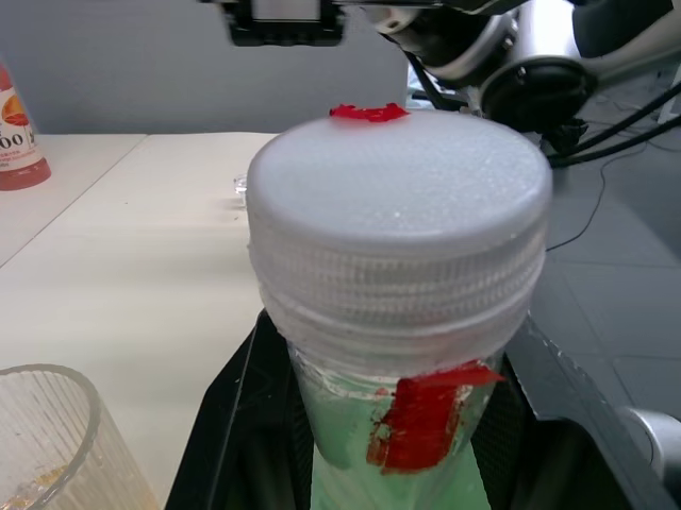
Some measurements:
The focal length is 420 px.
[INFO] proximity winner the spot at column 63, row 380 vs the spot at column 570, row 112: spot at column 63, row 380
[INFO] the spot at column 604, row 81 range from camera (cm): 25.2
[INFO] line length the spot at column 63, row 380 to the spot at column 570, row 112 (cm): 30.0
